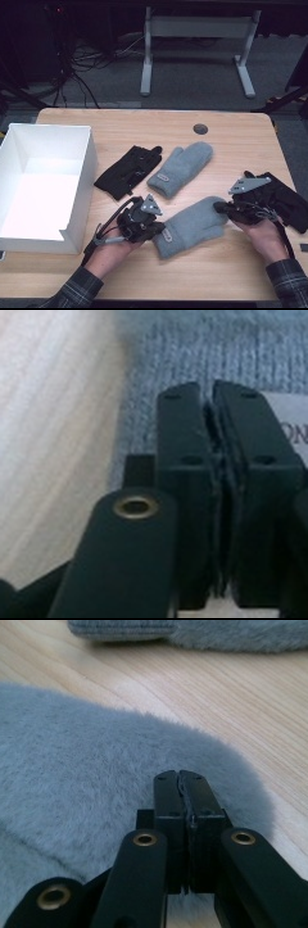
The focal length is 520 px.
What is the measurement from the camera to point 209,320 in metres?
0.122

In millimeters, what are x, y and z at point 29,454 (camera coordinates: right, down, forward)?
(-32, -3, 135)

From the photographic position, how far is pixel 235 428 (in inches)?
3.67

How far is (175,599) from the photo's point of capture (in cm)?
6.8

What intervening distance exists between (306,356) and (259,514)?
0.173 feet

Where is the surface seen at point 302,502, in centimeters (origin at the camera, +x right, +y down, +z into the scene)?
(2.2, 0.6, 7.6)

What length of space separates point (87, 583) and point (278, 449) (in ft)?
0.134

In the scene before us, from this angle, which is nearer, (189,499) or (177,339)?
(189,499)

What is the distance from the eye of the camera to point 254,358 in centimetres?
11.8

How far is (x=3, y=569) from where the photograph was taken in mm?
126

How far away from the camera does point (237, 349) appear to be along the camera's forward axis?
0.391 ft

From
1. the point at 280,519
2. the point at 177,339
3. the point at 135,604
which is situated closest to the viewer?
the point at 135,604

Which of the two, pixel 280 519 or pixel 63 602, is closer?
pixel 63 602

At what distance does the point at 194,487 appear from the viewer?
0.084 meters

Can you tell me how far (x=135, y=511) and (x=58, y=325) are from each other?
8.5cm

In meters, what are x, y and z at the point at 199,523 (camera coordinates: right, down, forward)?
(0.007, 0.010, 0.085)

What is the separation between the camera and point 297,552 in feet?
0.240

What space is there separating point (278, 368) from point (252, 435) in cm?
3.3

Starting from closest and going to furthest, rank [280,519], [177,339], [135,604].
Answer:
[135,604], [280,519], [177,339]

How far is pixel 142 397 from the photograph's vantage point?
0.116 meters

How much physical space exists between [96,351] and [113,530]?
3.29 inches

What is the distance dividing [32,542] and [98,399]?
41mm
